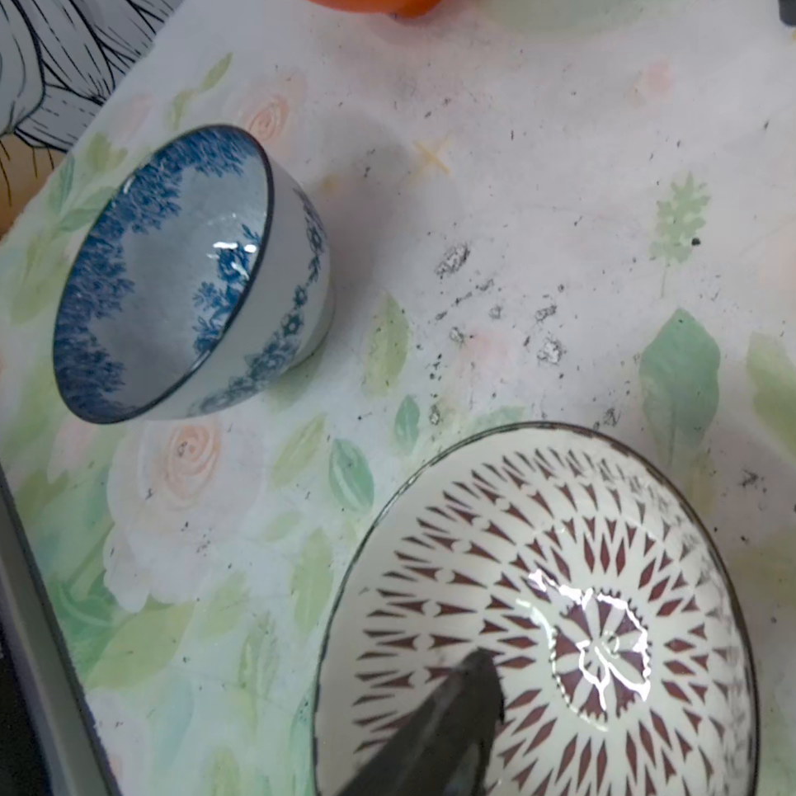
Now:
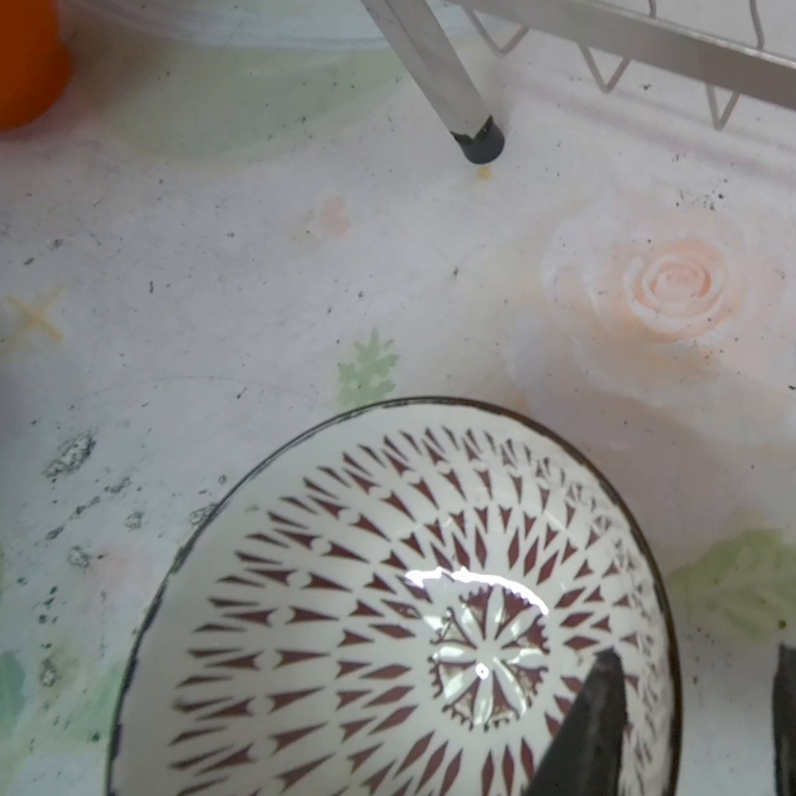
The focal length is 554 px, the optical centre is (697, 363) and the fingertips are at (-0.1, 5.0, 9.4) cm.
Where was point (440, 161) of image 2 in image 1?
[755, 26]
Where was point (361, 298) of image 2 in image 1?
[679, 146]
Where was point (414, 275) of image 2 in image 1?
[727, 127]
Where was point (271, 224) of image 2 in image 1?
[606, 84]
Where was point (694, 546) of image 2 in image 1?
out of view
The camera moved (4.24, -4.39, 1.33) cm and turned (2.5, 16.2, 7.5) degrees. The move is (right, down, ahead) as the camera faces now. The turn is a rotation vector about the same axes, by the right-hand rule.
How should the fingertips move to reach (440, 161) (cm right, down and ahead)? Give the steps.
In image 1: (755, 26)
Lens distortion: small
Corrected for the turn = (755, 26) rotated by (-2.5, -16.2, -7.5) degrees = (555, 57)
Parallax in x = 555 - 440 = 115 px
Pixels from centre = 555 - 697 = -142 px
Depth = (focal length * move right - pixels from centre * move ahead) / parallax = (554 * 4.24 - (-142) * 1.33) / 115 = (2348.96 - (-188.86)) / 115 = 2537.82 / 115 = 22.1 cm
Right of the camera ≈ -10.3 cm
Down from the camera ≈ -7.6 cm
Offset = (right, down, depth) - fingertips = (-10.3, -7.6, 22.1) - (-0.1, 5.0, 9.4) = (-10.2, -12.6, 12.7) cm
Would the fingertips close on that exact spot? no
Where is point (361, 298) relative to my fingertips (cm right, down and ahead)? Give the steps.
In image 1: (679, 146)
Lens distortion: small
Corrected for the turn = (679, 146) rotated by (-2.5, -16.2, -7.5) degrees = (490, 177)
Parallax in x = 490 - 361 = 129 px
Pixels from centre = 490 - 697 = -207 px
Depth = (focal length * move right - pixels from centre * move ahead) / parallax = (554 * 4.24 - (-207) * 1.33) / 129 = (2348.96 - (-275.31)) / 129 = 2624.27 / 129 = 20.3 cm
Right of the camera = (x - centre x) * depth / focal length = (361 - 697) * 20.3 / 554 = -12.3 cm
Down from the camera = (y - centre y) * depth / focal length = (298 - 363) * 20.3 / 554 = -2.4 cm
Offset = (right, down, depth) - fingertips = (-12.3, -2.4, 20.3) - (-0.1, 5.0, 9.4) = (-12.2, -7.4, 10.9) cm
Would the fingertips close on that exact spot? no
